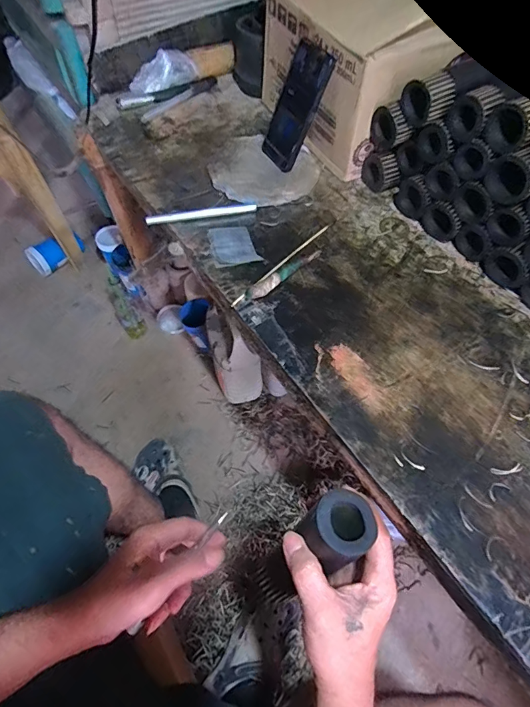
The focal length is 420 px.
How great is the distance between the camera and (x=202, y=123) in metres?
0.734

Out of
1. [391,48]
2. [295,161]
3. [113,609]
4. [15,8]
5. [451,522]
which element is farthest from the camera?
[15,8]

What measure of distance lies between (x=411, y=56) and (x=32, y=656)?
74.5 centimetres

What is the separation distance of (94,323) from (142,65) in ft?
2.108

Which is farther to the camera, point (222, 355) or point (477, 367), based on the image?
point (222, 355)

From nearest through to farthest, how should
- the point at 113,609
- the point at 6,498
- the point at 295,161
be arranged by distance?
the point at 113,609 < the point at 6,498 < the point at 295,161

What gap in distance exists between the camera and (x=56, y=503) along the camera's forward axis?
1.526 ft

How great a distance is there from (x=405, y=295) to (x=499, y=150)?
0.196 metres

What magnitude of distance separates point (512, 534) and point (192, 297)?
85.0 centimetres

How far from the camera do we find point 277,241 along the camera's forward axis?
1.954ft

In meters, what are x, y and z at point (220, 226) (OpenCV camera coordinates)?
(-0.064, -0.185, 0.604)

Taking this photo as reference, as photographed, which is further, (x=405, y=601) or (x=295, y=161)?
(x=405, y=601)

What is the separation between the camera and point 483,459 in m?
0.436

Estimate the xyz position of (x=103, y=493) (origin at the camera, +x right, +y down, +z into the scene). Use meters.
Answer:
(-0.229, 0.199, 0.589)

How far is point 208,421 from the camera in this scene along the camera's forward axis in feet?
3.316

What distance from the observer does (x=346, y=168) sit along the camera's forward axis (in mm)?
651

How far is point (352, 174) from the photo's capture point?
664mm

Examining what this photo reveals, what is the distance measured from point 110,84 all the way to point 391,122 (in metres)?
0.528

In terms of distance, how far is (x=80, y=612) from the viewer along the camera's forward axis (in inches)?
12.74

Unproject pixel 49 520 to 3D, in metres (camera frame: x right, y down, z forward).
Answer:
(-0.234, 0.182, 0.451)

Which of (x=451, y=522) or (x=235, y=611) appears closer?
(x=451, y=522)

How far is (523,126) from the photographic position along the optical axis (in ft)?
1.512

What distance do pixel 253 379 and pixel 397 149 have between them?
1.750ft
